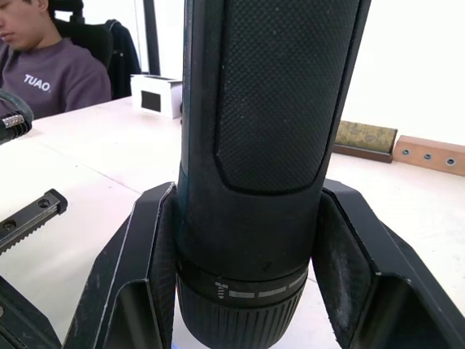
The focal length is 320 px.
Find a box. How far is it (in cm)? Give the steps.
Position in the image: (157, 95)
Opposite edges: (155, 113), (157, 76)
Span in the image = sqrt((157 - 155)^2 + (113 - 76)^2) = 37 px
Actual span: about 7.6 cm
Distance from the camera = focal length * actual span / span in the image = 320 * 7.6 / 37 = 65.7 cm
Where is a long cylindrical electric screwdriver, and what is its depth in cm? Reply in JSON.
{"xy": [271, 59], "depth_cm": 5.8}
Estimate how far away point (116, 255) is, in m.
0.064
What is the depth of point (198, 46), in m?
0.061
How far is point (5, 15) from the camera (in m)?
0.860
